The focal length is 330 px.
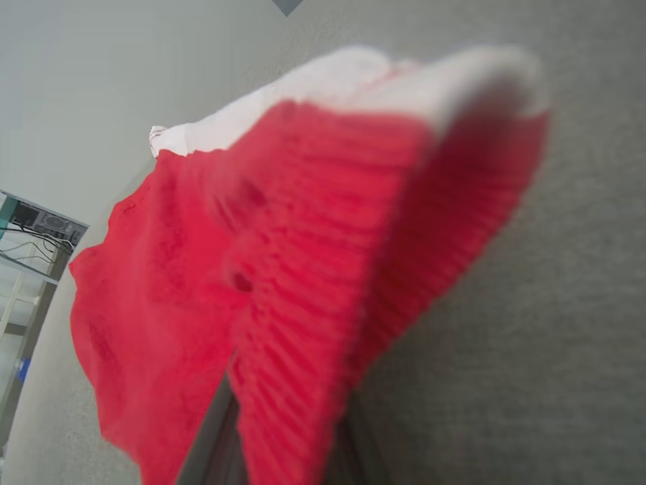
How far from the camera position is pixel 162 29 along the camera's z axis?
0.525 meters

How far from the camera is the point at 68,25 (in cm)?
51.1

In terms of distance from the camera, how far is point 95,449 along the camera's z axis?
17.4 cm

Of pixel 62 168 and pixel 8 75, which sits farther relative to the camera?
pixel 62 168

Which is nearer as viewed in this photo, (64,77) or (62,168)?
(64,77)

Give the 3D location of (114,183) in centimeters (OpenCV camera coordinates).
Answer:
(-55.4, -15.9, 83.1)

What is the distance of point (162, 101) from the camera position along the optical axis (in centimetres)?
63.7

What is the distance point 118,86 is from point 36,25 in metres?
0.147

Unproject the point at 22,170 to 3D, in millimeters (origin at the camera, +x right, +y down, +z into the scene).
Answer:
(-779, -193, 774)

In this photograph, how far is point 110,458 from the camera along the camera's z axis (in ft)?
0.508

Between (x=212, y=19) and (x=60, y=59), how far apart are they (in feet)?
0.992

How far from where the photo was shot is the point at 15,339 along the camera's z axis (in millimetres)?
1632

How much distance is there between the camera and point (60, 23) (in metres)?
0.507

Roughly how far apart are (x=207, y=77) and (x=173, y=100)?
0.309 feet

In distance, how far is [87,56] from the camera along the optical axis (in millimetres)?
553

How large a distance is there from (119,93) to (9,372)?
6.424ft
